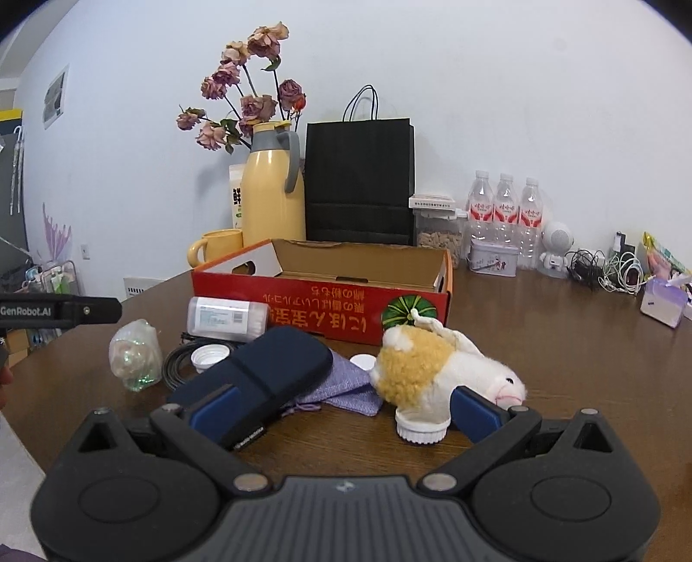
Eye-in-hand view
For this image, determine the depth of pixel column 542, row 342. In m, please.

0.358

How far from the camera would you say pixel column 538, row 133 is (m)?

0.594

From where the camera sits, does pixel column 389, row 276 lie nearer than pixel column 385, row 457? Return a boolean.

False

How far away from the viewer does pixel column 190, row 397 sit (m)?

0.217

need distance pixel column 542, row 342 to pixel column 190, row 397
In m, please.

0.396

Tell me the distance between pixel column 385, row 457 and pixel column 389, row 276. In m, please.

0.380

